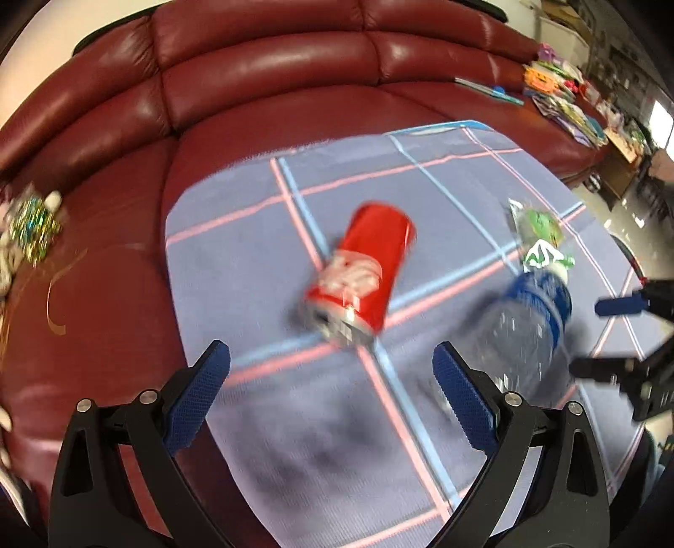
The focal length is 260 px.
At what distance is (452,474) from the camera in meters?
0.12

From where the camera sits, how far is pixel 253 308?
0.20 meters

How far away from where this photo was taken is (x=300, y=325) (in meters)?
0.19

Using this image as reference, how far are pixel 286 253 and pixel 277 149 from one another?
11.39 inches

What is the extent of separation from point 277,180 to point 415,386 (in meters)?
0.25

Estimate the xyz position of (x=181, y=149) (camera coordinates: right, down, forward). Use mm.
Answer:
(-351, -297, 489)

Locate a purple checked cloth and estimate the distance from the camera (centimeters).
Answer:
(261, 270), 21.8 centimeters

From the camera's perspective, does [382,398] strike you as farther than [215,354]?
Yes

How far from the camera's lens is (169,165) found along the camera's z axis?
468 mm

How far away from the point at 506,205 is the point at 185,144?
654mm

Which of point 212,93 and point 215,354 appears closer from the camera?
point 215,354

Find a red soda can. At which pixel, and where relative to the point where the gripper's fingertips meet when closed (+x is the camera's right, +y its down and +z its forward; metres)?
(360, 270), offset (0.018, -0.037, 0.020)

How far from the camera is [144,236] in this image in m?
0.31

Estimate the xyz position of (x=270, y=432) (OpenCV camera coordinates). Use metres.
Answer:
(-0.040, 0.106, 0.147)

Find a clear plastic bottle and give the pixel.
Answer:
[527,325]

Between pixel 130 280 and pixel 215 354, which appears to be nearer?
pixel 215 354

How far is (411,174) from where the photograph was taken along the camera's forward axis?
288mm

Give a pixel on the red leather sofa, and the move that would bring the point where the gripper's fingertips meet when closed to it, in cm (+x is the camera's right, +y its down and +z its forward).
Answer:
(261, 80), offset (-20.0, -60.6, 45.8)

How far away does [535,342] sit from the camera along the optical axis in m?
0.12

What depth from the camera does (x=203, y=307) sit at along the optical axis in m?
0.20

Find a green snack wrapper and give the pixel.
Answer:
[539, 236]

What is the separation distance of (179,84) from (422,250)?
2.674ft
